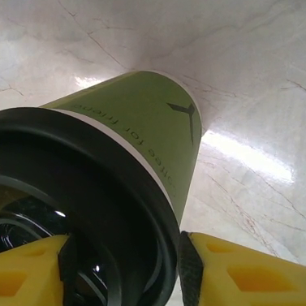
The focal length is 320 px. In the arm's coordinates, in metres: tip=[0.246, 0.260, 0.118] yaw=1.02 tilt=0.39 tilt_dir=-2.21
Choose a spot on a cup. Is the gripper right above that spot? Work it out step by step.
Cup: at (142, 119)
Spot straight below the gripper: (126, 249)
Gap right in the image ≈ -0.008 m (measured in the arm's xy plane; from this camera angle, the point appears right of the landing spot)
Gap up in the image ≈ 0.024 m
Image right, in the arm's axes = (cos(yaw), sin(yaw)) = (cos(1.02), sin(1.02)) = (0.523, 0.852)
Image up, in the arm's axes = (-sin(yaw), cos(yaw)) = (-0.852, 0.523)
Move = gap right × image right + gap up × image up = -0.008 × (0.523, 0.852) + 0.024 × (-0.852, 0.523) = (-0.025, 0.006) m
New position = tip + move = (0.246, 0.260) + (-0.025, 0.006) = (0.221, 0.266) m
Distance to move = √((-0.025)² + 0.006²) = 0.026 m
Lined up (within 0.02 m)? 0.026 ≥ 0.02, so no
